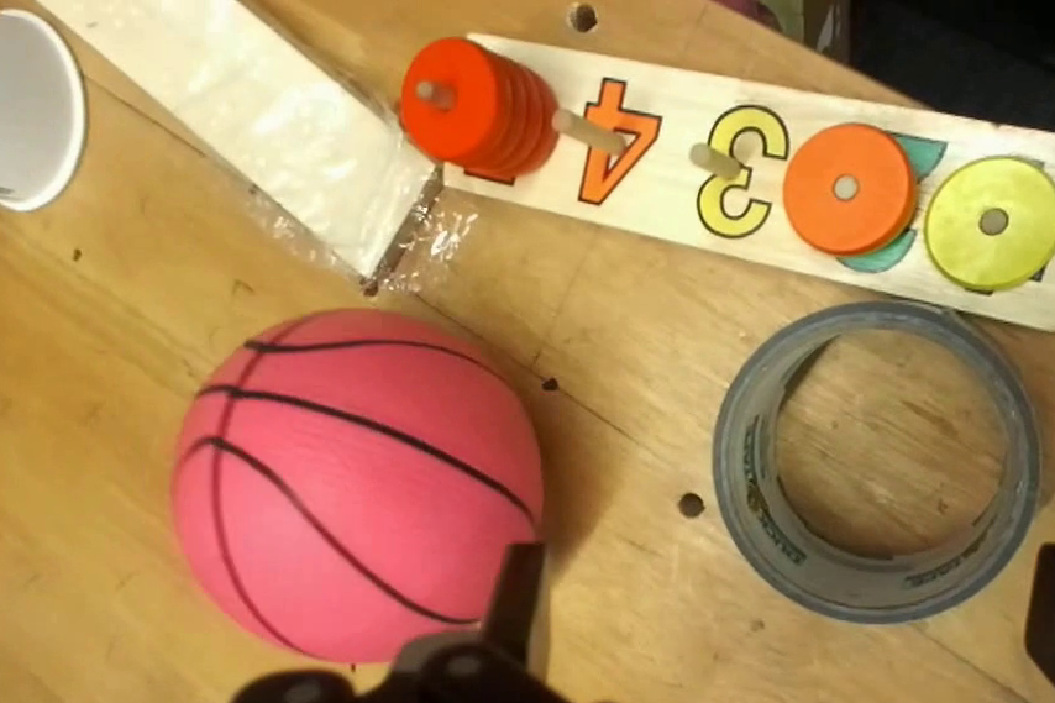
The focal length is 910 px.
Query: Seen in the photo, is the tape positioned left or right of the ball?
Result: right
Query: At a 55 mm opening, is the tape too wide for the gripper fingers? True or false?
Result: true
